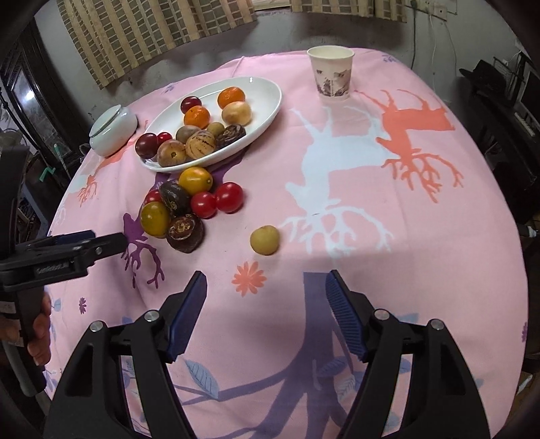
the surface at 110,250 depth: 14.0 centimetres
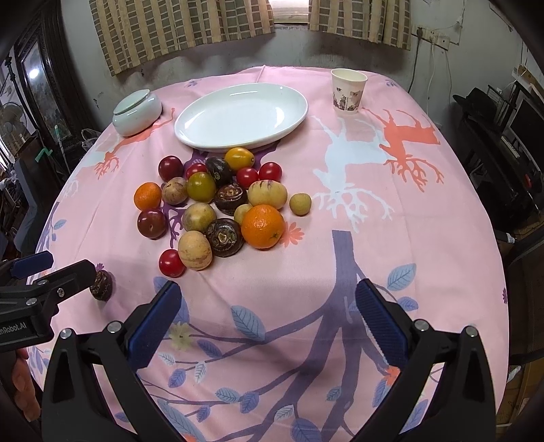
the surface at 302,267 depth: 21.8 centimetres
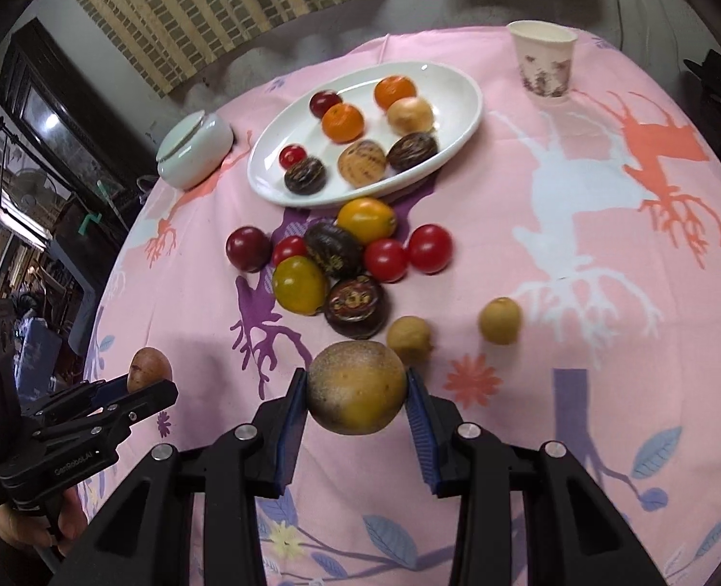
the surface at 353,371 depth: 10.4 centimetres
